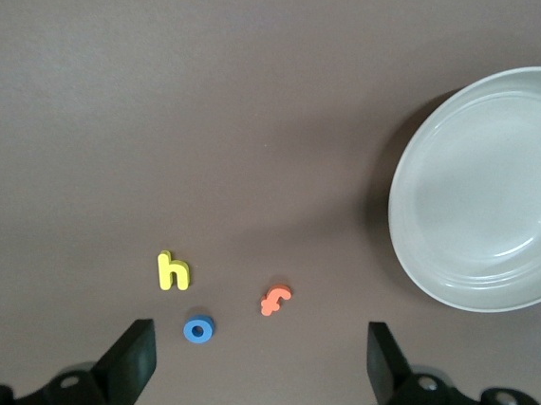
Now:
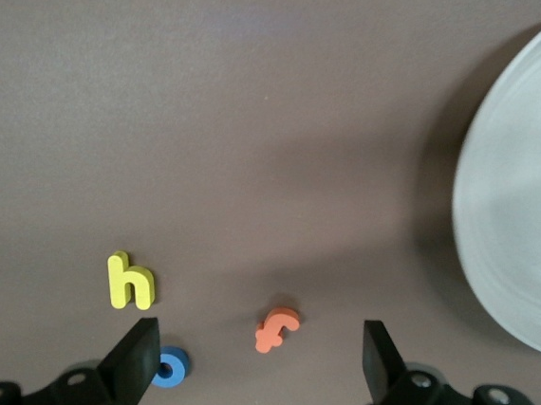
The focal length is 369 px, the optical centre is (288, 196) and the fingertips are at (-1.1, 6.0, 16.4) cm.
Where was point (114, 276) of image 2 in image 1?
[162, 267]
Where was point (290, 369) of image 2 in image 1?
[285, 326]
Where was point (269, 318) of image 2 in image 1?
[270, 291]
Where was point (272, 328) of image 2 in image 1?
[272, 298]
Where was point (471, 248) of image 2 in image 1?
[399, 232]
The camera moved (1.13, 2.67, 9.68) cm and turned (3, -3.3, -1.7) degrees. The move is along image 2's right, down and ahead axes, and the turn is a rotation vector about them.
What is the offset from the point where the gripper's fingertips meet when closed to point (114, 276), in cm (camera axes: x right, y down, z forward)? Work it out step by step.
Match in image 1: (162, 267)
Lens distortion: small
With the camera's turn undone = (162, 267) rotated by (-3, 3.3, 1.7) degrees = (182, 282)
Parallax in x = 182 - 114 = 68 px
Pixels from centre = 182 - 288 = -106 px
Depth = (focal length * move right - pixels from centre * move ahead) / parallax = (369 * 1.13 - (-106) * 9.68) / 68 = (416.97 - (-1026.08)) / 68 = 1443.05 / 68 = 21.2 cm
Right of the camera: about -10.2 cm
Down from the camera: about 4.6 cm
From the fingertips = (right, down, depth) - fingertips = (-10.2, 4.6, 21.2) - (-1.1, 6.0, 16.4) = (-9.1, -1.4, 4.8) cm
Between the fingers? no
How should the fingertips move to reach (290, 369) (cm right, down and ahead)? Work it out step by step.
Match in image 1: (285, 326)
Lens distortion: small
With the camera's turn undone = (285, 326) rotated by (-3, 3.3, 1.7) degrees = (302, 348)
Parallax in y = 348 - 369 = -21 px
Pixels from centre = 348 - 196 = 152 px
Depth = (focal length * move down - pixels from centre * move ahead) / parallax = (369 * 2.67 - 152 * 9.68) / (-21) = (985.23 - 1471.36) / (-21) = -486.13 / (-21) = 23.1 cm
Right of the camera = (x - centre x) * depth / focal length = (290 - 288) * 23.1 / 369 = 0.1 cm
Down from the camera = (y - centre y) * depth / focal length = (369 - 196) * 23.1 / 369 = 10.8 cm
From the fingertips = (right, down, depth) - fingertips = (0.1, 10.8, 23.1) - (-1.1, 6.0, 16.4) = (1.2, 4.8, 6.7) cm
Between the fingers? no
